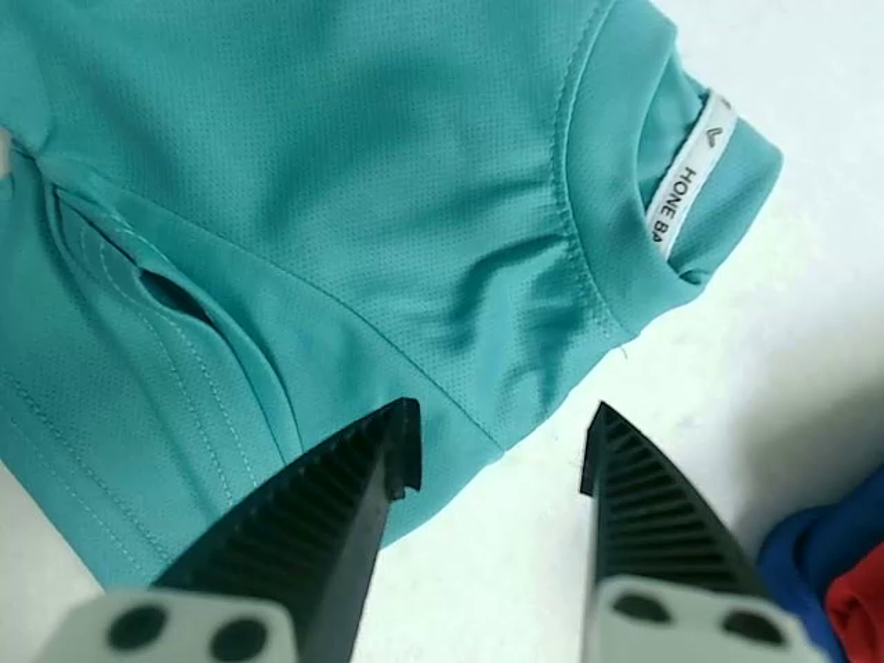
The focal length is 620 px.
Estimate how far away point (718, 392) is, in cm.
20.4
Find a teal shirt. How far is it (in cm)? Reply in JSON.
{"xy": [293, 214], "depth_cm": 16.6}
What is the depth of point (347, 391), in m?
0.175
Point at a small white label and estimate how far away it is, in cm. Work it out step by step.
Position in the image: (695, 162)
Endpoints: (653, 241), (726, 101)
Size in pixels = √((726 − 653)² + (241 − 101)²) = 158 px
True size ≈ 4.0 cm
Depth = focal length × true size ÷ size in pixels = 620 × 4.0 ÷ 158 = 15.7 cm
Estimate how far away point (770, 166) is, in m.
0.163
